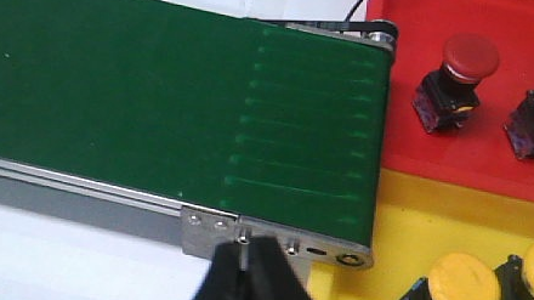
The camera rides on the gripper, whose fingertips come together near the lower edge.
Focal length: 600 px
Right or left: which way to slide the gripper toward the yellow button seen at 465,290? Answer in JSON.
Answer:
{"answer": "right"}
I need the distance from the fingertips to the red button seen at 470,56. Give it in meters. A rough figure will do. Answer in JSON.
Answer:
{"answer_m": 0.34}
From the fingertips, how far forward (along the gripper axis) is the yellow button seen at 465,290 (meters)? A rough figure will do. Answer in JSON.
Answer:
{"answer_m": 0.17}
